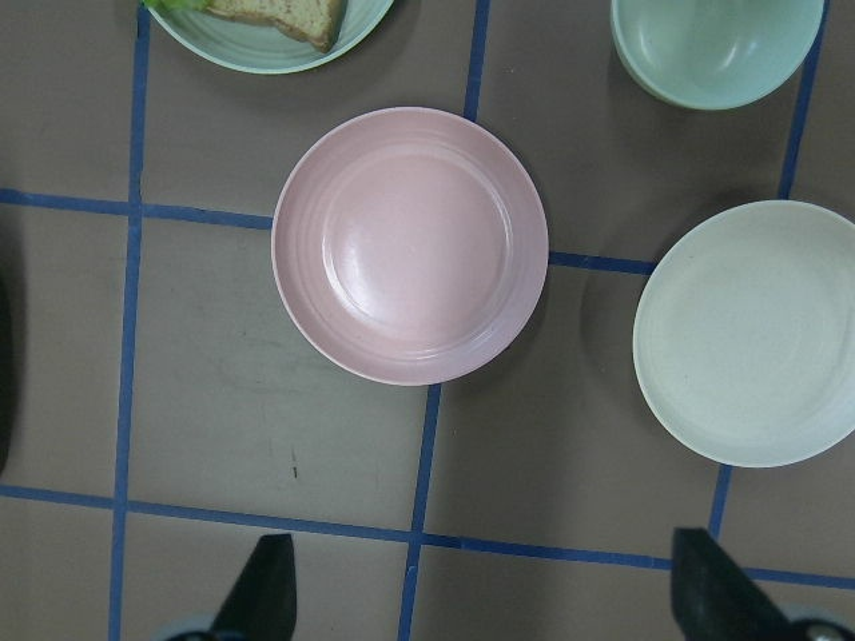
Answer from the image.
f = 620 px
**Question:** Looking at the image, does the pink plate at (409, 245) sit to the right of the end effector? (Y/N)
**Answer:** N

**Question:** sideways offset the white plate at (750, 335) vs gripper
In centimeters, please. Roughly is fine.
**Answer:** right: 23 cm

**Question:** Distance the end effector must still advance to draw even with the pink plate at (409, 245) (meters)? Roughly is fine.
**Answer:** 0.32 m

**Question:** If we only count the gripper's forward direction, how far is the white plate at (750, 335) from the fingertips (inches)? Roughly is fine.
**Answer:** 13 in

